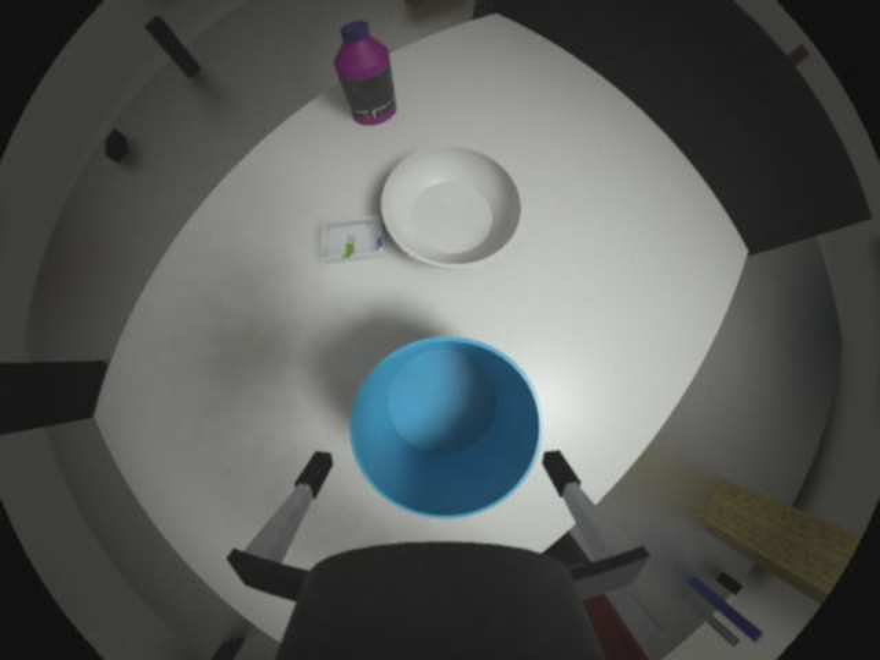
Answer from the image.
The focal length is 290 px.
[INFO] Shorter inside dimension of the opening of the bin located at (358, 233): 1.5 in
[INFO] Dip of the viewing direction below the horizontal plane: 87°
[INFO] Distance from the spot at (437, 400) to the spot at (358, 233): 8.0 in
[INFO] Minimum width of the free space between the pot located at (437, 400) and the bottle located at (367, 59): 11.5 in
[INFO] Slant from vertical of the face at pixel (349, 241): 90°
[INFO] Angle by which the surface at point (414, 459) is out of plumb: 7°
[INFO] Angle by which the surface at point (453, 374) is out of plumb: 90°
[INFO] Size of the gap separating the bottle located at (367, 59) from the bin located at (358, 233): 5.9 in
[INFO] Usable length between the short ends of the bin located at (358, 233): 2.4 in
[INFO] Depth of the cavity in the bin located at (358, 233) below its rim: 0.5 in
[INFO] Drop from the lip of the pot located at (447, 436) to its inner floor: 4.3 in
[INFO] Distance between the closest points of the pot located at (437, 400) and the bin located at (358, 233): 4.1 in
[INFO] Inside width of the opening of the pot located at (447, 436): 5.1 in
